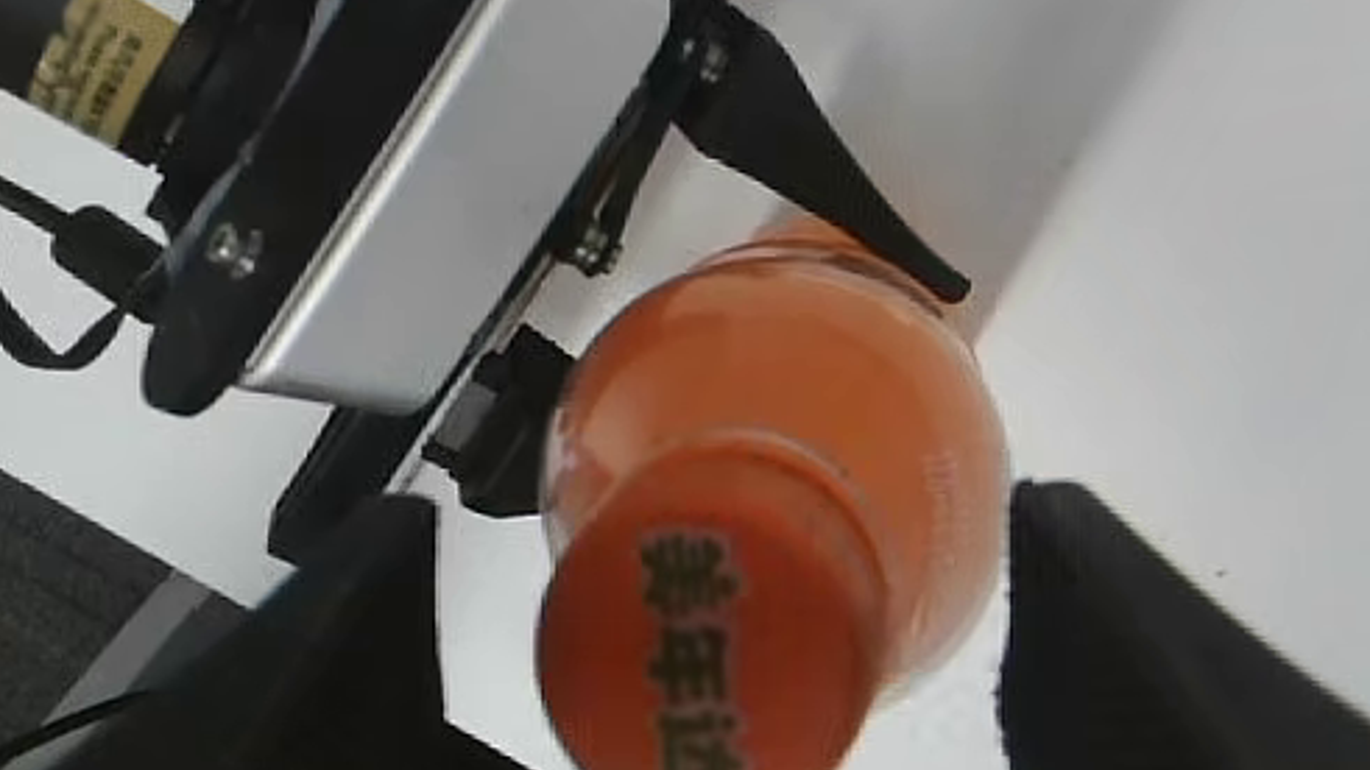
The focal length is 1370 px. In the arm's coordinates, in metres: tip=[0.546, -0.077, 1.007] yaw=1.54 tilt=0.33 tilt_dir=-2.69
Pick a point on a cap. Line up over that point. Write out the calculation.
Cap: at (710, 651)
Going straight down, the gripper lands at: (724, 596)
Gap right in the picture ≈ 0.000 m
Gap up in the picture ≈ -0.001 m
Picture right, in the arm's axes = (cos(yaw), sin(yaw)) = (cos(1.54), sin(1.54)) = (0.031, 1.000)
Picture up, in the arm's axes = (-sin(yaw), cos(yaw)) = (-1.000, 0.031)
Move = gap right × picture right + gap up × picture up = 0.000 × (0.031, 1.000) + (-0.001) × (-1.000, 0.031) = (0.001, 0.000) m
Goal = tip + move = (0.546, -0.077) + (0.001, 0.000) = (0.547, -0.077) m
Length of the move = √(0.001² + 0.000²) = 0.001 m
Lined up already (within 0.02 m)? 0.001 < 0.02, so yes
